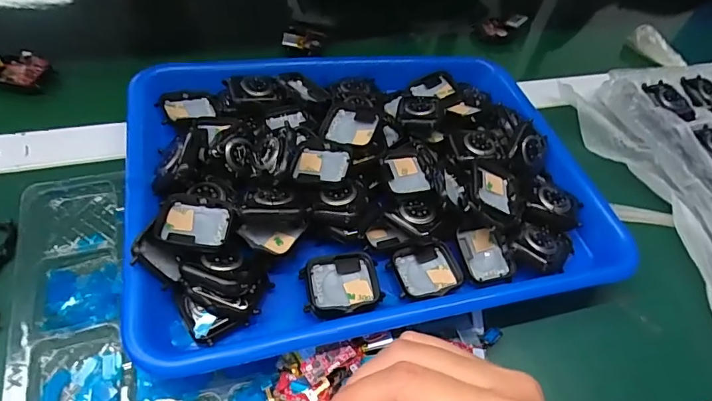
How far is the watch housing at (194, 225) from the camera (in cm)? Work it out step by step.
Opposite edges: (156, 217), (231, 232)
Real span ≈ 4.5 cm
Span in the image = √((231 − 156)² + (232 − 217)²) = 76 px
Focal length ≈ 460 px
Depth = focal length × real span ÷ span in the image = 460 × 4.5 ÷ 76 = 27.2 cm
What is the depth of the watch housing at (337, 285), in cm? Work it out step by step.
Opposite edges: (305, 306), (383, 295)
Real span ≈ 4.8 cm
Span in the image = √((383 − 305)² + (306 − 295)²) = 79 px
Depth = focal length × real span ÷ span in the image = 460 × 4.8 ÷ 79 = 27.9 cm
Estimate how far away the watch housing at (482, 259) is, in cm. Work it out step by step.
Opposite edges: (475, 229), (495, 281)
Real span ≈ 3.7 cm
Span in the image = √((495 − 475)² + (281 − 229)²) = 56 px
Depth = focal length × real span ÷ span in the image = 460 × 3.7 ÷ 56 = 30.4 cm
